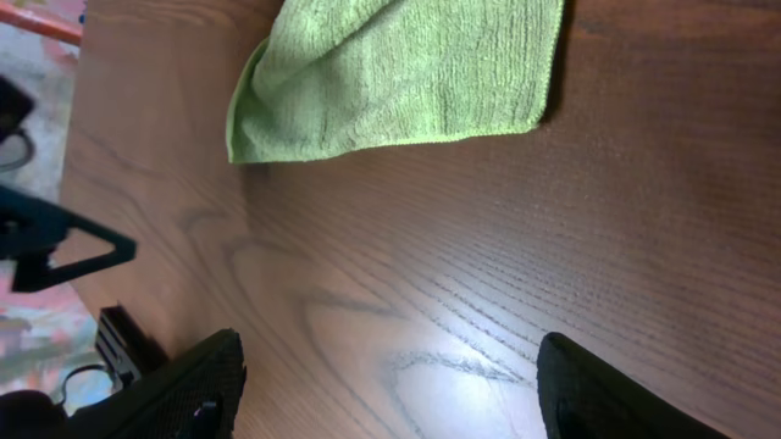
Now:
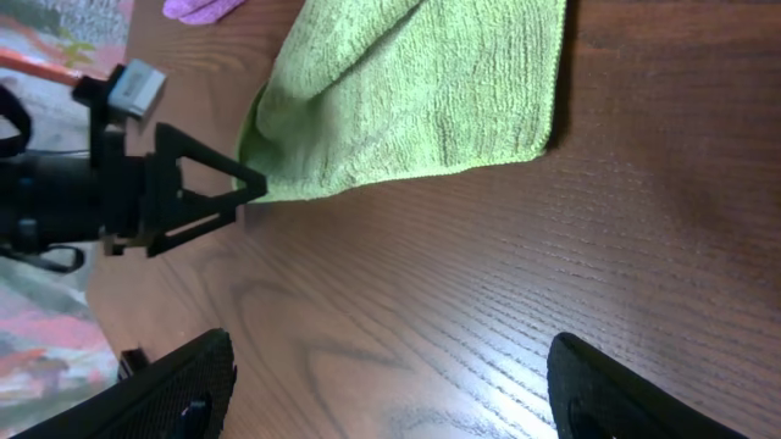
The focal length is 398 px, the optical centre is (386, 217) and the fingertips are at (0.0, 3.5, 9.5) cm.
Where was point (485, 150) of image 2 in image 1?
[483, 121]
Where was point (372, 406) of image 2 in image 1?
[367, 351]
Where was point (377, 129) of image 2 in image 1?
[378, 96]
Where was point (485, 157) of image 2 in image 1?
[483, 128]
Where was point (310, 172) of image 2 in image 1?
[309, 134]
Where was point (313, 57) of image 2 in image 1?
[316, 21]
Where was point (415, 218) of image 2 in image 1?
[412, 181]
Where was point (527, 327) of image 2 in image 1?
[513, 279]
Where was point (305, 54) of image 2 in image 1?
[309, 17]
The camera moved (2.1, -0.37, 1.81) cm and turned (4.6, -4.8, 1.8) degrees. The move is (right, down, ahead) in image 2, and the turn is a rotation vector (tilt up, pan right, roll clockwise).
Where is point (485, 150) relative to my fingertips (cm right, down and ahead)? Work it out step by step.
Same point in image 1: (483, 121)
Lens distortion: small
Corrected for the turn = (483, 121) rotated by (-4.6, 4.8, -1.8) degrees = (515, 149)
Disparity in x = 515 − 485 = 30 px
Pixels from centre = 515 − 386 = 129 px
Depth = (focal length × move right − pixels from centre × move ahead) ÷ disparity = (398 × 2.1 − 129 × 1.81) ÷ 30 = (835.8 − 233.49) ÷ 30 = 602.31 ÷ 30 = 20.1 cm
Right of the camera = (x − centre x) × depth ÷ focal length = (485 − 386) × 20.1 ÷ 398 = 5.0 cm
Down from the camera = (y − centre y) × depth ÷ focal length = (150 − 217) × 20.1 ÷ 398 = -3.4 cm
From the fingertips = (right, down, depth) − fingertips = (5.0, -3.4, 20.1) − (0.0, 3.5, 9.5) = (5.0, -6.9, 10.6) cm
Between the fingers? no
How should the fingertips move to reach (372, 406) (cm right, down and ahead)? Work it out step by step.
Same point in image 1: (367, 351)
Lens distortion: small
Corrected for the turn = (367, 351) rotated by (-4.6, 4.8, -1.8) degrees = (405, 388)
Disparity in x = 405 − 372 = 33 px
Pixels from centre = 405 − 386 = 19 px
Depth = (focal length × move right − pixels from centre × move ahead) ÷ disparity = (398 × 2.1 − 19 × 1.81) ÷ 33 = (835.8 − 34.39) ÷ 33 = 801.41 ÷ 33 = 24.3 cm
Right of the camera ≈ -0.9 cm
Down from the camera ≈ 11.7 cm
From the fingertips = (right, down, depth) − fingertips = (-0.9, 11.7, 24.3) − (0.0, 3.5, 9.5) = (-0.9, 8.2, 14.8) cm
Between the fingers? no
